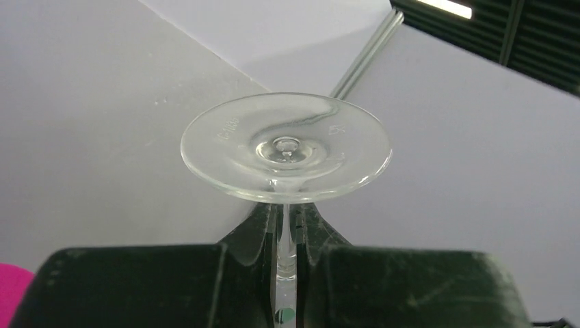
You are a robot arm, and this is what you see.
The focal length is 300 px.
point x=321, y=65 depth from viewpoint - 724 millimetres.
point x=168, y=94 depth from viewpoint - 497 millimetres.
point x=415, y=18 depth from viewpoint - 2962 millimetres.
